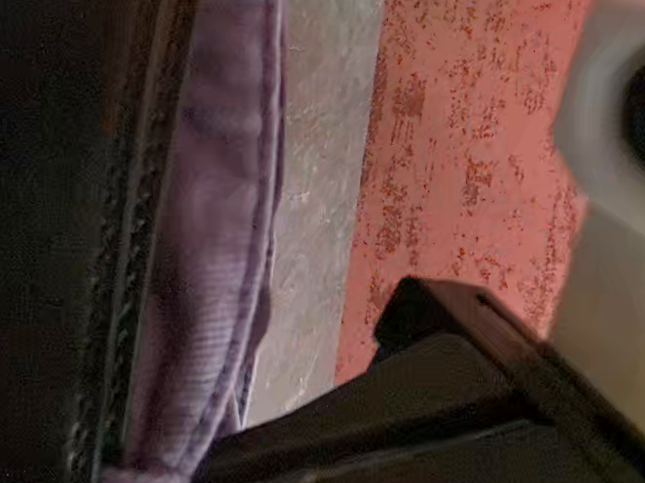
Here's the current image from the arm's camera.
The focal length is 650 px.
Is distance camera to the point at 546,88 smaller than 40 cm? -> nope
Please report the distance between the lens and the point at 146,167. -> approximately 10.1 cm
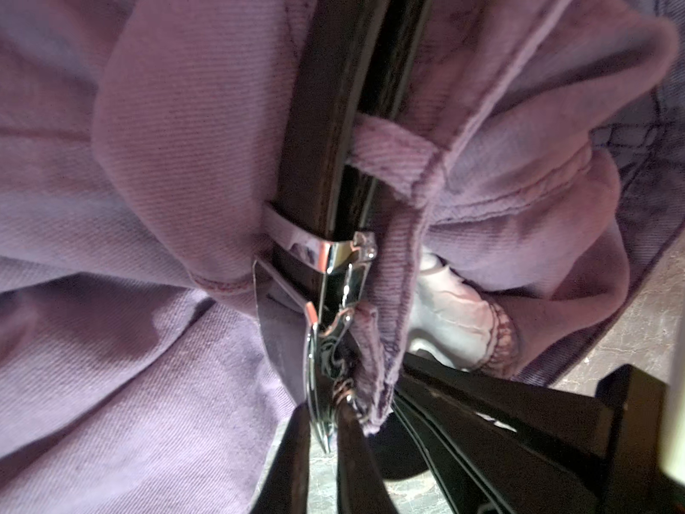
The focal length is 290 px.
Is distance camera to the point at 43,173 smaller than 4 cm? -> nope
Please report the distance between the lens and the point at 159,205. -> approximately 8.0 cm
